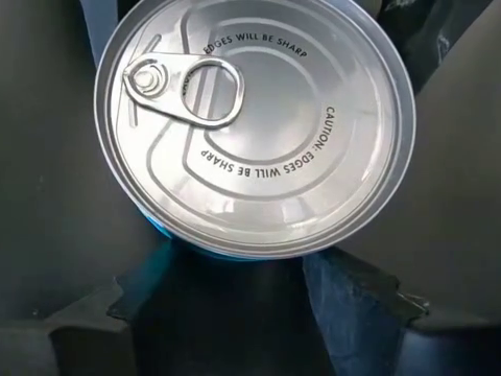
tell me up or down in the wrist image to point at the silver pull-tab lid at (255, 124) up
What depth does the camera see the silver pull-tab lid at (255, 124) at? 8.5 cm
